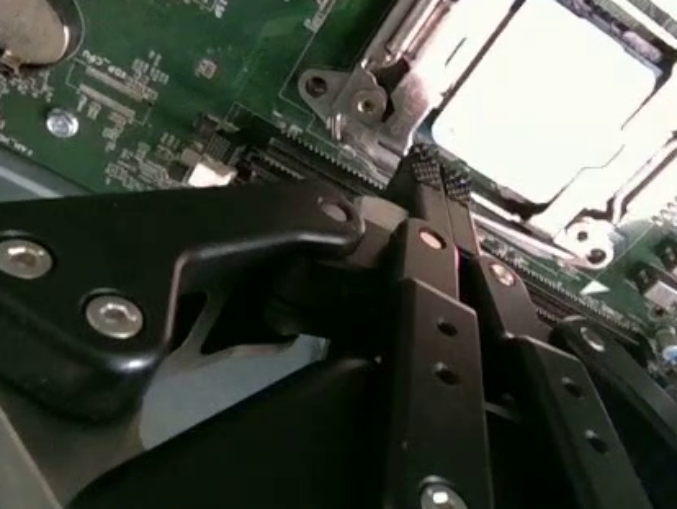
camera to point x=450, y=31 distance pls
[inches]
5.7 in
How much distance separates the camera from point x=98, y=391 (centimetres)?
7.0 cm
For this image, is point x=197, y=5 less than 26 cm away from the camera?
yes
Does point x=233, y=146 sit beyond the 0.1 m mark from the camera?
yes
